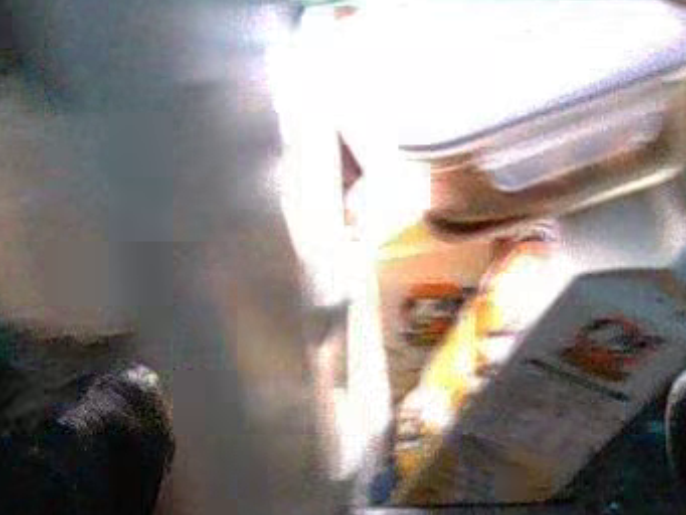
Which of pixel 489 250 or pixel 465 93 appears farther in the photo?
pixel 489 250

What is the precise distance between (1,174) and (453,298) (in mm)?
304

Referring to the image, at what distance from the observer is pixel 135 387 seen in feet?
0.321

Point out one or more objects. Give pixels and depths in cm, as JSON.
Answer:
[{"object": "tilted carton", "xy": [568, 361], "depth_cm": 32.6}]

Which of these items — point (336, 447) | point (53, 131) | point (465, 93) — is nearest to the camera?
point (53, 131)

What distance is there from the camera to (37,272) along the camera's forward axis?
0.132 meters

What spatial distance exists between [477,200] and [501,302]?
58 millimetres

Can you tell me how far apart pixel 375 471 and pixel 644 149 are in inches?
7.73

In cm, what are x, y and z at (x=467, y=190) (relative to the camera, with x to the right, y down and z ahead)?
(4.7, -2.5, 31.0)

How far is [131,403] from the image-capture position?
94 mm

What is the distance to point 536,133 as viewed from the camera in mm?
295

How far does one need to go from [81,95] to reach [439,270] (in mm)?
293

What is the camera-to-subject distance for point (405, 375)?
43.5 cm

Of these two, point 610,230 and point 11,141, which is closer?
point 11,141

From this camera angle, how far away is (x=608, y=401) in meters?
0.335

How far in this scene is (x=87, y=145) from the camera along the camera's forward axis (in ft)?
0.410

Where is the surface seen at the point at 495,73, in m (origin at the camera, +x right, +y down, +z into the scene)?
(0.055, -0.066, 0.298)

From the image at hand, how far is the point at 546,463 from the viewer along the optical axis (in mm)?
360
